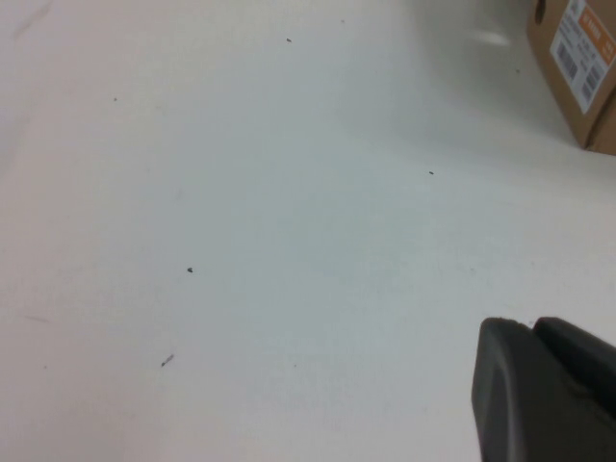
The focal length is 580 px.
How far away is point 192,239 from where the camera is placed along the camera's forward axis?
0.296 meters

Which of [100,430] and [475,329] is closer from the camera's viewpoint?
[100,430]

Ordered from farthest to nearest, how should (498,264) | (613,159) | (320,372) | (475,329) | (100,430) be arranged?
(613,159)
(498,264)
(475,329)
(320,372)
(100,430)

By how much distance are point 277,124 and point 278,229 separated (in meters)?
0.101

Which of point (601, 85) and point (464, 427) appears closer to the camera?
point (464, 427)

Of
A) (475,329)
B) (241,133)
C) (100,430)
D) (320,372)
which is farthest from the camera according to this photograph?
(241,133)

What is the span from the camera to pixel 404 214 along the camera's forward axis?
0.334m

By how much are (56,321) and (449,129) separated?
284mm

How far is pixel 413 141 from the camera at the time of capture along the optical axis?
1.282ft

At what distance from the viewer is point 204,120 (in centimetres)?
37.3

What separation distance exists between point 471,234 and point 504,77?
20.9 cm

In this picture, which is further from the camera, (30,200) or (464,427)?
(30,200)

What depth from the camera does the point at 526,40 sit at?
54.0 cm

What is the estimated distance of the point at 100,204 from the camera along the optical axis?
305 mm

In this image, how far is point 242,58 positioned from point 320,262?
213 millimetres

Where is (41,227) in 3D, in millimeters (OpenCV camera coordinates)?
(-128, -8, 287)

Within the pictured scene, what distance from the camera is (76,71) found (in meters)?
0.393

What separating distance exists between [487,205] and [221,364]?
19.4 centimetres

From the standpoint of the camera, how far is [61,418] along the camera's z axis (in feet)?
0.719

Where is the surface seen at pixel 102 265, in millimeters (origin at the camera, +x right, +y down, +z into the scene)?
(-95, 10, 275)

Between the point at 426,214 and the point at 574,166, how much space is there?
131 millimetres

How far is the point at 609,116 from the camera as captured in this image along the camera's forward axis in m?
0.398

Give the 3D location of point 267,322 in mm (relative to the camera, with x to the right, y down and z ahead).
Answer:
(-17, 36, 264)
